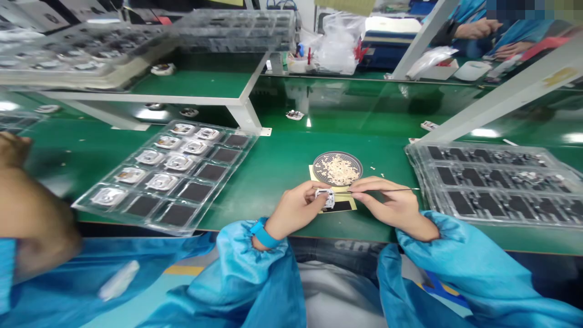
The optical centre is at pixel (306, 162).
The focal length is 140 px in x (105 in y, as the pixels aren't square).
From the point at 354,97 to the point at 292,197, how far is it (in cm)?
78.1

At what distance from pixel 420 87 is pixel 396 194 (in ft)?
2.423

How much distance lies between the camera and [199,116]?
67.9cm

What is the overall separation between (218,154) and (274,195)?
185mm

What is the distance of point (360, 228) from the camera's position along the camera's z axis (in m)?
0.286

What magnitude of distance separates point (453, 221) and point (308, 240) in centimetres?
35.2

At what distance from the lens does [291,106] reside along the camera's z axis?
0.771 m

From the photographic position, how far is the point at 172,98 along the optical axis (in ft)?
0.892

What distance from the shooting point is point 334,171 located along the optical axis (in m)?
0.334

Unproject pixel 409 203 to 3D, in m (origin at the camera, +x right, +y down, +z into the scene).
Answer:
(0.147, 0.078, 0.203)

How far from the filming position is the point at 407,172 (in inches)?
13.91

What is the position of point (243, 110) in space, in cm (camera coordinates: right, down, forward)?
(-13.2, -14.6, 29.7)

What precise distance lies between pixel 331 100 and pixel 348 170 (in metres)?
0.627

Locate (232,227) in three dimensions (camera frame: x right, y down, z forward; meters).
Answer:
(-0.130, 0.151, 0.249)

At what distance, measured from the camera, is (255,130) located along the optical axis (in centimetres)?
35.9

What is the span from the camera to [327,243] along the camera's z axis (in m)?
0.425

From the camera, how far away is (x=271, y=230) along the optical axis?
0.225m
